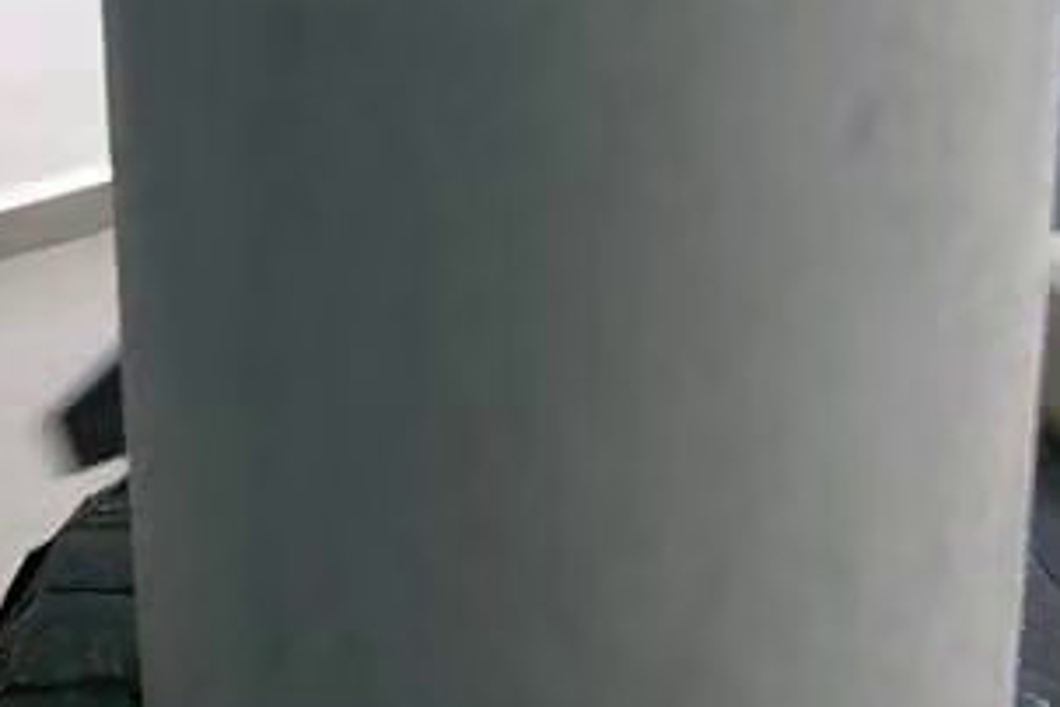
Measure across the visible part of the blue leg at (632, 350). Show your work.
Actual span ≈ 3.8 cm
Opposite edges: (127, 350), (1040, 350)
Span in the image = 1040 − 127 = 913 px
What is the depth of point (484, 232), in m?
0.052
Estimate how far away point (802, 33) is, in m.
0.052
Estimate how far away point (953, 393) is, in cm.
5.5
